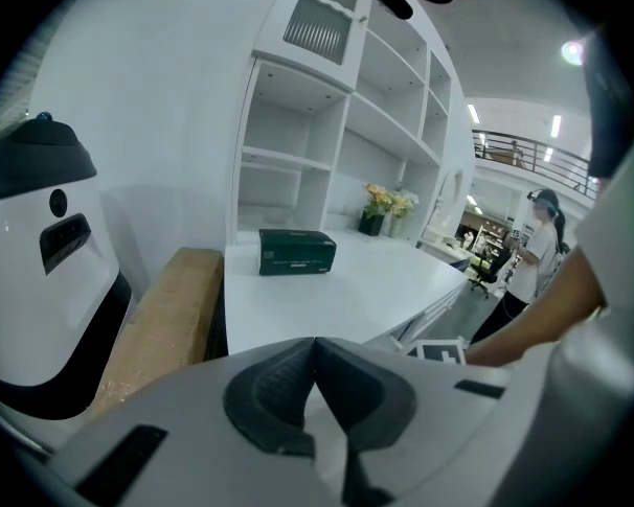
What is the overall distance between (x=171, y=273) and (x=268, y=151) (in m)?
0.427

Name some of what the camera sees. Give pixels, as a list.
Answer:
- person (540, 240)

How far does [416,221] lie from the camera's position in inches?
34.29

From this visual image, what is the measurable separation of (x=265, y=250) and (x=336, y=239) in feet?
1.339

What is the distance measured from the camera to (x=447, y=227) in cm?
158.2

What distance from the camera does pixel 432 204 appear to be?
2.643 ft

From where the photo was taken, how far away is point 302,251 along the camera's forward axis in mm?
310

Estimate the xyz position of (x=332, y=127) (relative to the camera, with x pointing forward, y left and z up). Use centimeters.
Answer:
(42.5, -5.1, 40.3)

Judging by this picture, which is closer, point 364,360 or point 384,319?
point 364,360

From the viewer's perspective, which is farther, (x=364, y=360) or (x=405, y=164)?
(x=405, y=164)

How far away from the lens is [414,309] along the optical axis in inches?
11.74

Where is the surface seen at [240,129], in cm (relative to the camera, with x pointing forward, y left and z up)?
(29.2, 17.7, 29.4)

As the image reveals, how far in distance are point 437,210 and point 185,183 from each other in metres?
1.852

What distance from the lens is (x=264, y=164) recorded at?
0.549 metres

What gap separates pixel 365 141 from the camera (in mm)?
707

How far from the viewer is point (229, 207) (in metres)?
0.361

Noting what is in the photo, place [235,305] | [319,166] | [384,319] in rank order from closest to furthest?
[235,305] < [384,319] < [319,166]

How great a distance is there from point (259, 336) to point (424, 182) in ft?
3.577
